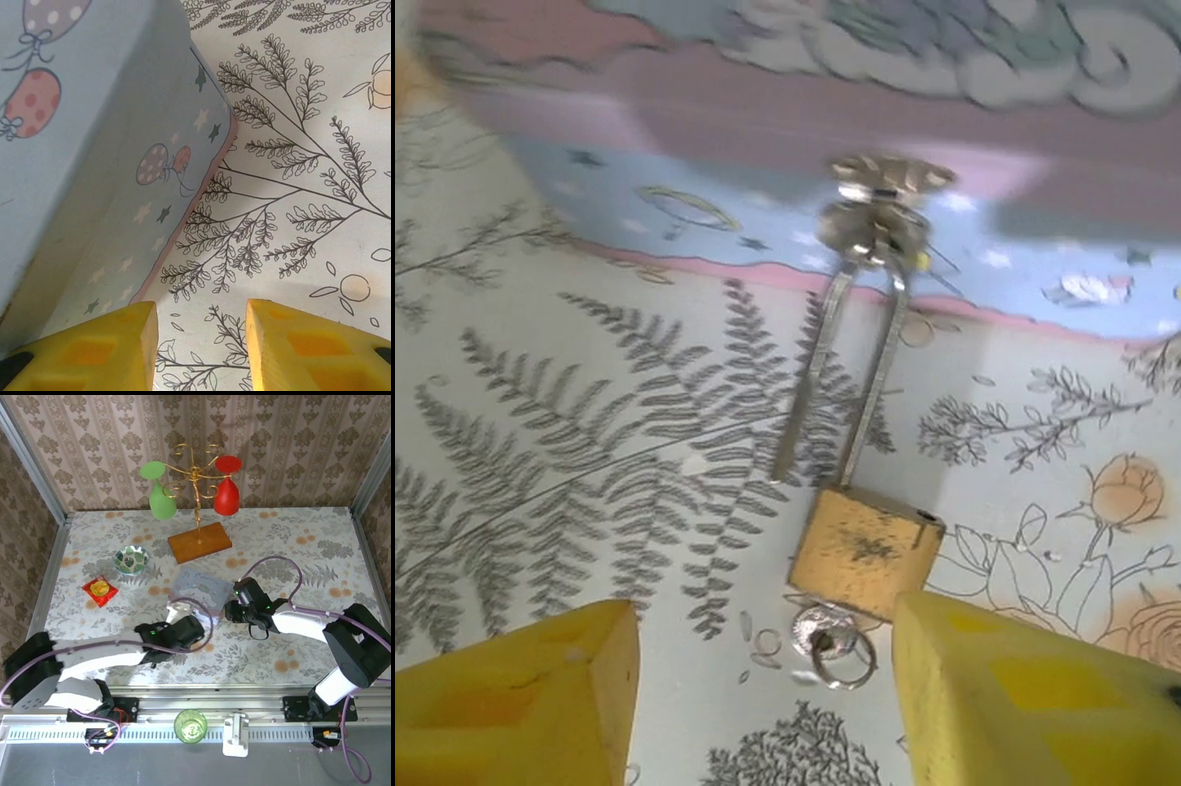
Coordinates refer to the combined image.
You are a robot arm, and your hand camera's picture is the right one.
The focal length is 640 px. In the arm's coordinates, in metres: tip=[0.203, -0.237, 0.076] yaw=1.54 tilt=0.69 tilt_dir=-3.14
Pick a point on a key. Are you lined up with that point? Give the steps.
Key: pixel (828, 644)
Where the gripper would land if it went straight down: (771, 596)
Gap right in the picture ~ 0.013 m
Gap up in the picture ~ -0.012 m
Picture right, in the arm's axes = (cos(yaw), sin(yaw)) = (cos(1.54), sin(1.54)) = (0.031, 1.000)
Picture up, in the arm's axes = (-sin(yaw), cos(yaw)) = (-1.000, 0.031)
Move = gap right * picture right + gap up * picture up = 0.013 * (0.031, 1.000) + (-0.012) * (-1.000, 0.031) = (0.012, 0.013) m
Goal = tip + move = (0.203, -0.237) + (0.012, 0.013) = (0.215, -0.224) m
Length of the move = sqrt(0.012**2 + 0.013**2) = 0.018 m
Lined up (within 0.02 m)? 0.018 < 0.02, so yes
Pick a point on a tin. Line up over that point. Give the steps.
Tin: pixel (651, 182)
Where the gripper would land if it went straight down: (771, 596)
Gap right in the picture ~ -0.023 m
Gap up in the picture ~ 0.086 m
Picture right, in the arm's axes = (cos(yaw), sin(yaw)) = (cos(1.54), sin(1.54)) = (0.031, 1.000)
Picture up, in the arm's axes = (-sin(yaw), cos(yaw)) = (-1.000, 0.031)
Move = gap right * picture right + gap up * picture up = -0.023 * (0.031, 1.000) + 0.086 * (-1.000, 0.031) = (-0.087, -0.020) m
Goal = tip + move = (0.203, -0.237) + (-0.087, -0.020) = (0.116, -0.257) m
Length of the move = sqrt((-0.087)**2 + (-0.020)**2) = 0.089 m
Lined up before moving (within 0.02 m)? 0.089 >= 0.02, so no
